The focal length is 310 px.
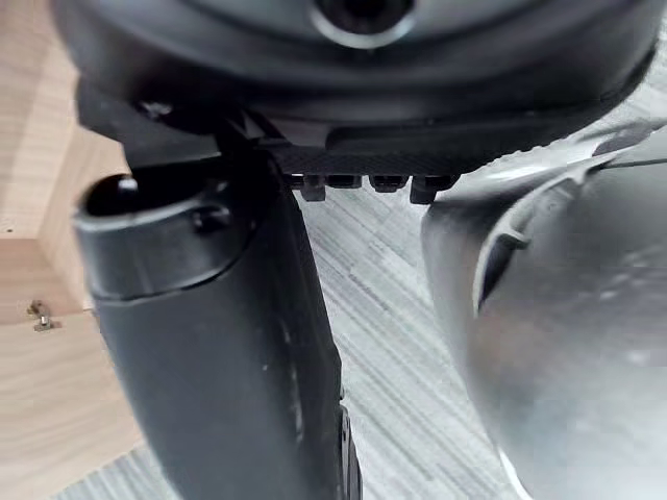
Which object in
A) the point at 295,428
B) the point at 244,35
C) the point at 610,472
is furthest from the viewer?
the point at 610,472

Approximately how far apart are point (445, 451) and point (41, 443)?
3.004ft

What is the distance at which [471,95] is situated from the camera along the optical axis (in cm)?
4.7

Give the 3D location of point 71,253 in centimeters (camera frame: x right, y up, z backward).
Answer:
(-87.6, 0.6, -102.4)

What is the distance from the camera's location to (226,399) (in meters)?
0.051

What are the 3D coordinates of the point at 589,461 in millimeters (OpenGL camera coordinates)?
(68, -56, -84)

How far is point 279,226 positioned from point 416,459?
2.425 feet

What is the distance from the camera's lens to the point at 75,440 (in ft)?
2.534

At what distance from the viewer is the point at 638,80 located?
58mm

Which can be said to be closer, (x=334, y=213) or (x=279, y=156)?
(x=279, y=156)

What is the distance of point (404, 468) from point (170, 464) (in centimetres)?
73.9

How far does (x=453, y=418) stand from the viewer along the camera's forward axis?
0.610 metres

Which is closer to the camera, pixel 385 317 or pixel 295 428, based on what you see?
pixel 295 428

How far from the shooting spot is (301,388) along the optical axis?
6.3 cm

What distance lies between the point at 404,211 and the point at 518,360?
1.822 feet

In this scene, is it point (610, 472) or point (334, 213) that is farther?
point (334, 213)

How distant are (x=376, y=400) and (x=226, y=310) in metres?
0.707

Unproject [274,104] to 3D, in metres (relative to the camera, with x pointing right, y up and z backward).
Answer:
(-0.010, 0.023, -0.049)

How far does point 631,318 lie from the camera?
0.337ft

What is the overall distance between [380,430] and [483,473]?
202mm

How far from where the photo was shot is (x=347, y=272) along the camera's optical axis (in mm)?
707

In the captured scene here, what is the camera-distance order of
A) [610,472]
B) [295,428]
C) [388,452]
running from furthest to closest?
[388,452] > [610,472] > [295,428]

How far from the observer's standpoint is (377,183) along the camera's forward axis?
0.319ft
